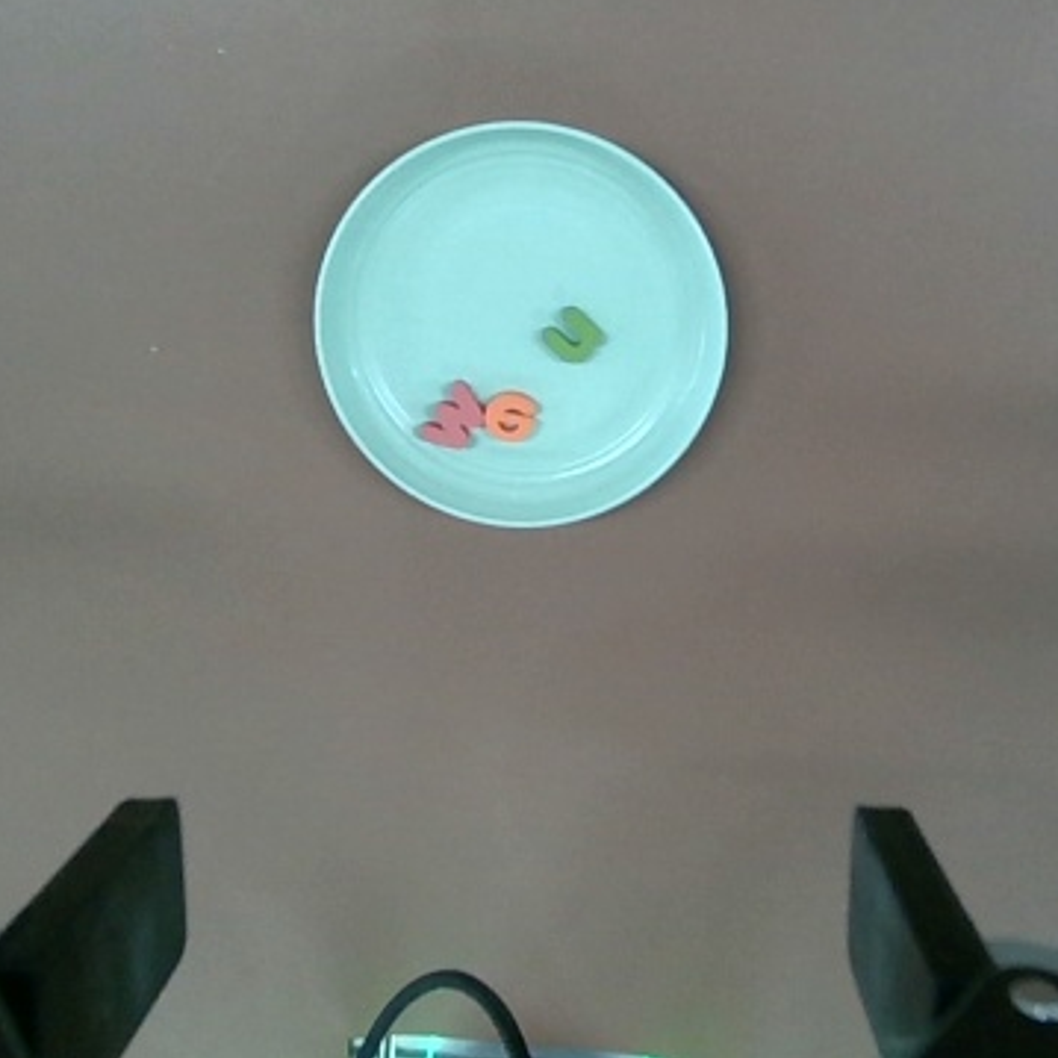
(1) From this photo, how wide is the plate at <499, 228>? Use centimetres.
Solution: 19.6cm
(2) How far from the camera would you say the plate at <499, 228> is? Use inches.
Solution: 21.7in
